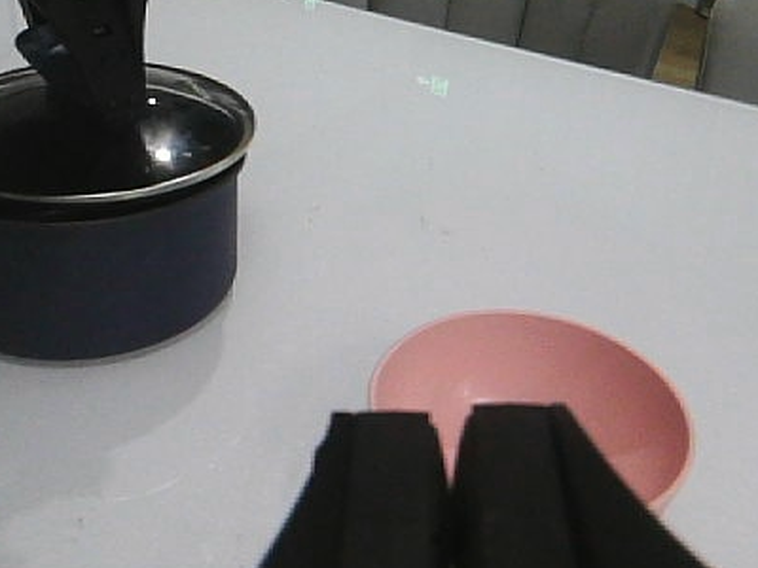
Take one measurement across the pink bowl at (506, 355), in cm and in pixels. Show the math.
Actual span ≈ 13.5 cm
Opposite edges: (376, 370), (691, 429)
Span in pixels = √((691 − 376)² + (429 − 370)²) = 320 px
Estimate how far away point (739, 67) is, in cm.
122.6
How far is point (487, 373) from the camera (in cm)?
44.7
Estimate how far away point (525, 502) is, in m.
0.093
